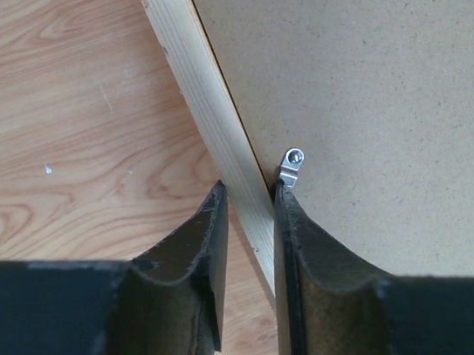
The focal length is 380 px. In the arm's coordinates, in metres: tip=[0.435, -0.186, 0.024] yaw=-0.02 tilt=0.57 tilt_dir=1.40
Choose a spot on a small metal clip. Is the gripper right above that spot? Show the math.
Small metal clip: pixel (291, 163)
Spot straight below the gripper: (251, 188)
Offset right in the image ≈ 0.018 m
Offset up in the image ≈ 0.008 m
Image right, in the arm's axes = (cos(yaw), sin(yaw)) = (cos(-0.02), sin(-0.02)) = (1.000, -0.020)
Image up, in the arm's axes = (-sin(yaw), cos(yaw)) = (0.020, 1.000)
Move = offset right · image right + offset up · image up = 0.018 · (1.000, -0.020) + 0.008 · (0.020, 1.000) = (0.018, 0.008) m
Target = tip + move = (0.435, -0.186) + (0.018, 0.008) = (0.453, -0.178) m
Length of the move = √(0.018² + 0.008²) = 0.01970 m
Lined up (within 0.02 m)? 0.01970 < 0.02, so yes
